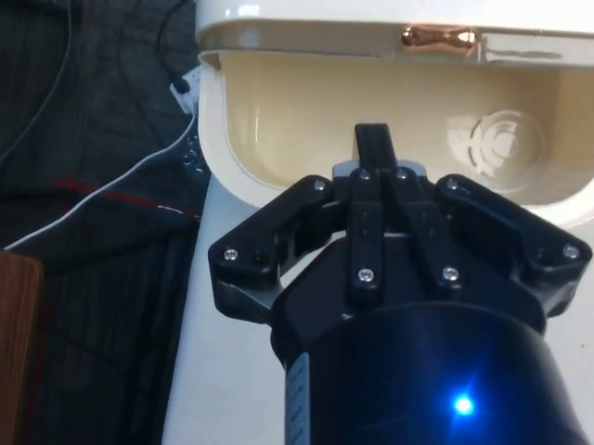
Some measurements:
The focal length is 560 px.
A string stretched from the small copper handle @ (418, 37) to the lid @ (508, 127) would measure 28.6 centimetres.
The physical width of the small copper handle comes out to 1.4 centimetres.
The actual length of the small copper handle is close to 4.3 centimetres.
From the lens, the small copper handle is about 32.5 centimetres away.
